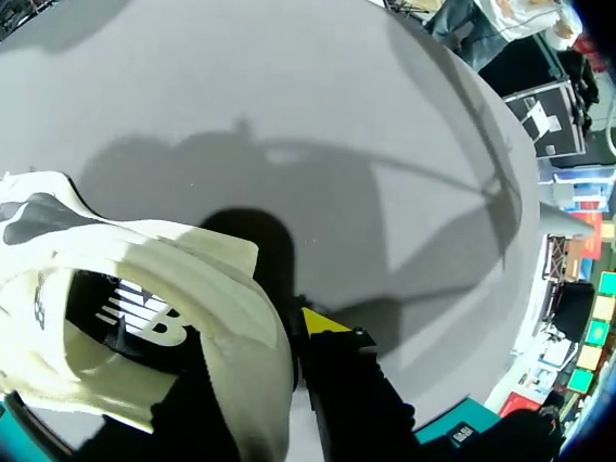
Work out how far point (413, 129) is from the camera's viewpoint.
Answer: 18.6 cm.
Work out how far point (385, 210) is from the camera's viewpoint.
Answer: 17.7 cm.
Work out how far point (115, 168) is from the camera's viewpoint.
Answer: 10.8 cm.
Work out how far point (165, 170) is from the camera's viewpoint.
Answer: 12.2 cm.
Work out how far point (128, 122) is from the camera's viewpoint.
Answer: 10.8 cm.
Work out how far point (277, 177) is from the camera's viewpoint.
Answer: 14.7 cm.
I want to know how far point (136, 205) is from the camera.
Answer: 11.6 cm.
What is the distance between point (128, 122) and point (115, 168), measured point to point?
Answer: 3.4 cm.
